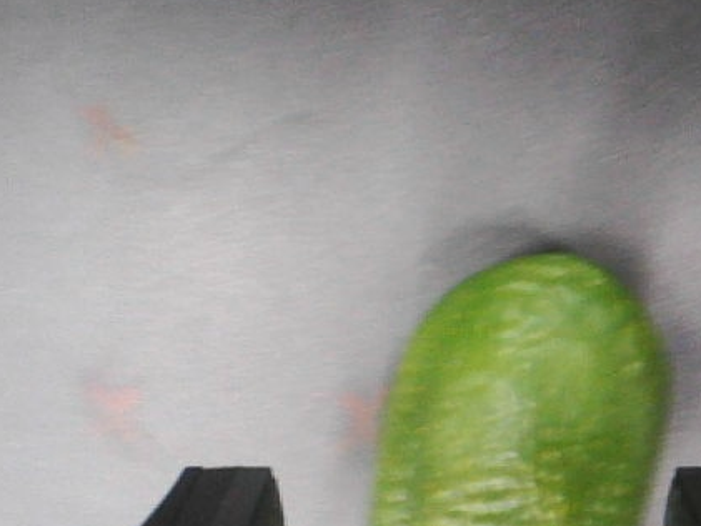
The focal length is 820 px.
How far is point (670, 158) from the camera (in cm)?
16.1
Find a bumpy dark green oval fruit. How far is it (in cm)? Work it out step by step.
Pixel: (523, 425)
Opposite edges: (381, 440), (643, 503)
Size in pixels = sqrt((643 - 381)^2 + (503 - 440)^2) = 269 px
True size: about 4.9 cm
Depth = focal length * true size / size in pixels = 820 * 4.9 / 269 = 14.9 cm
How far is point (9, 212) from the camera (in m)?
0.172
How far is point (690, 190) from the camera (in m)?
0.161
